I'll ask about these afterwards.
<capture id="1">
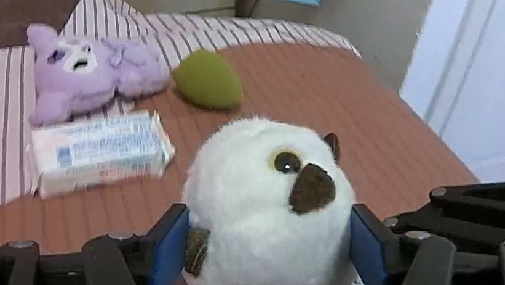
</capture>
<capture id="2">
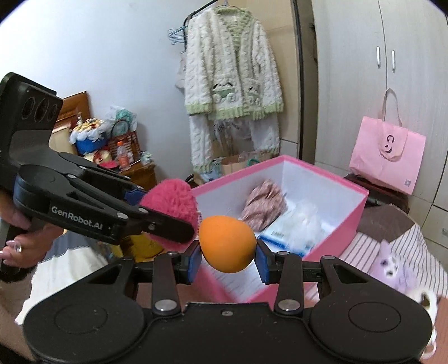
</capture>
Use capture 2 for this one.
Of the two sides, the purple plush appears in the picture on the right.
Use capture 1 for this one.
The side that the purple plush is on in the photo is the left.
